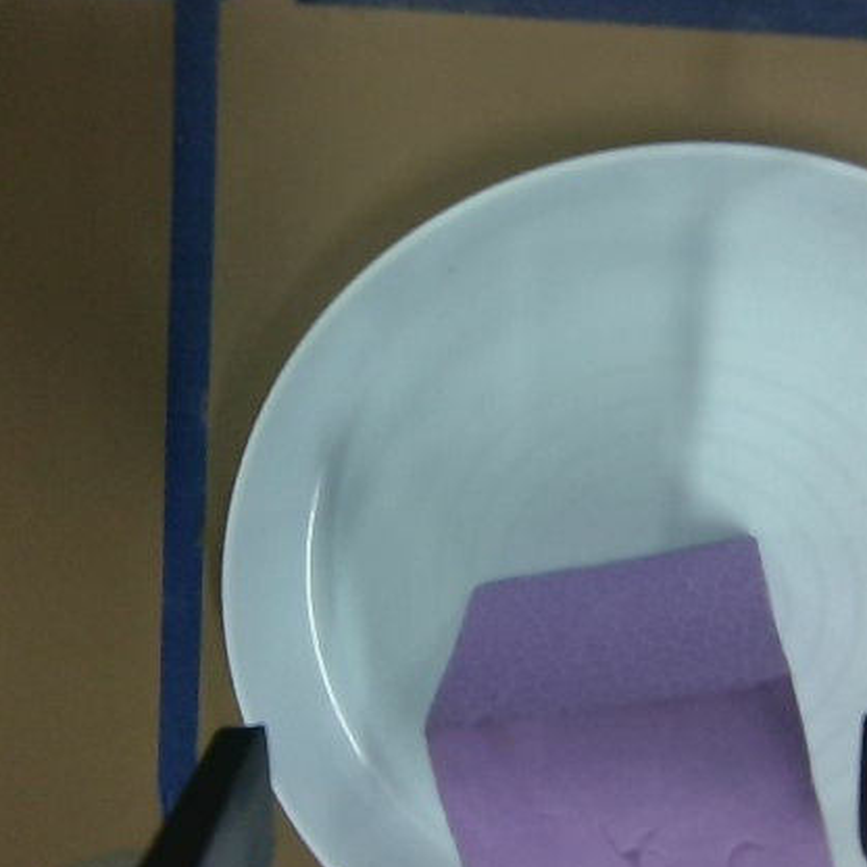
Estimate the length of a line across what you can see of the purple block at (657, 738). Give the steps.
Actual size ≈ 5.9 cm
Edges: (436, 779), (799, 713)
Size in the image = sqrt((799 - 436)^2 + (779 - 713)^2) = 369 px
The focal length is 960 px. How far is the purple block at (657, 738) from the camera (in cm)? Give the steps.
Distance = focal length * actual size / size in the image = 960 * 5.9 / 369 = 15.3 cm
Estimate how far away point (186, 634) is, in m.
0.227
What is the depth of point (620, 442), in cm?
20.0
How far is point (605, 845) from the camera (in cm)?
15.5
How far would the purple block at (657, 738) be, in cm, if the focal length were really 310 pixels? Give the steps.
Distance = focal length * actual size / size in the image = 310 * 5.9 / 369 = 5.0 cm
